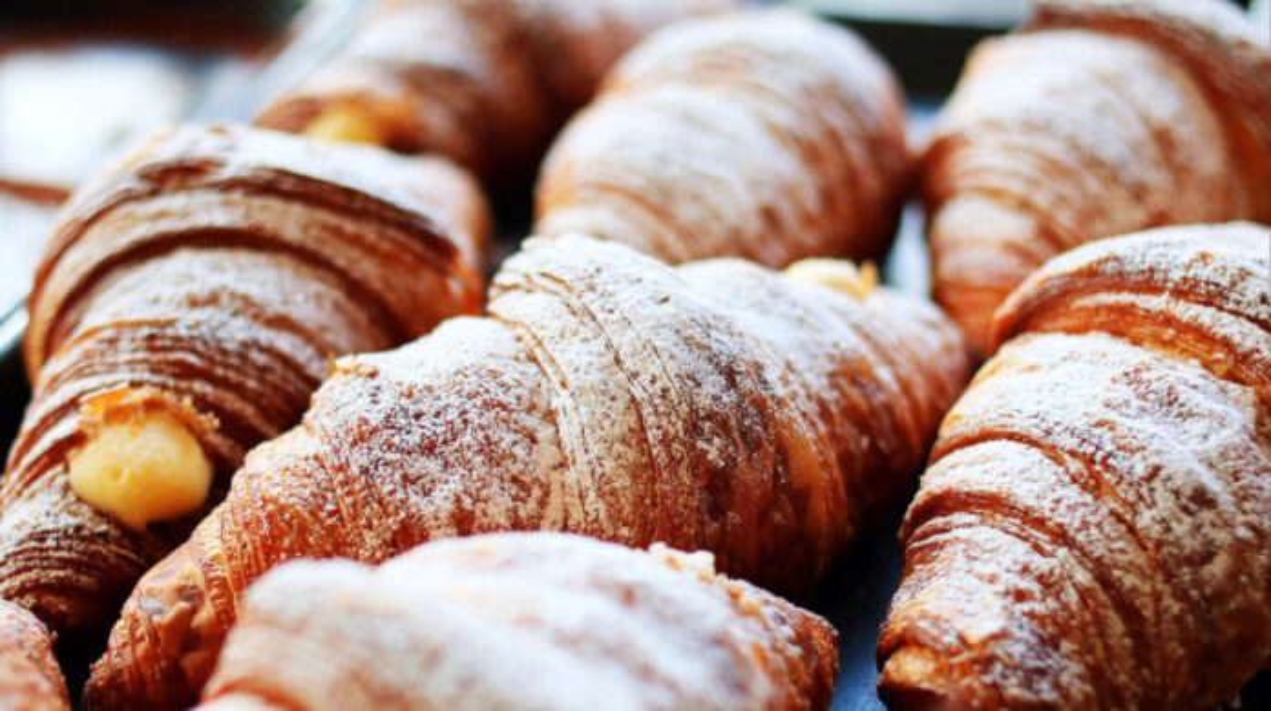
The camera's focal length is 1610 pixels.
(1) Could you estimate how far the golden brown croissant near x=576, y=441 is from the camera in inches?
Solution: 9.9 inches
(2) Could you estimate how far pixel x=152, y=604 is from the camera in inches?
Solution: 9.6 inches
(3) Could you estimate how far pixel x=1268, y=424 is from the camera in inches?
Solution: 9.8 inches
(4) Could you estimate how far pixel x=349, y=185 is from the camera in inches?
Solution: 11.5 inches
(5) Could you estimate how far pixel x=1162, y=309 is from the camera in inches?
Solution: 10.3 inches
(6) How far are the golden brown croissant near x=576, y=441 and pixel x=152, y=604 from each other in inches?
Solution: 2.7 inches
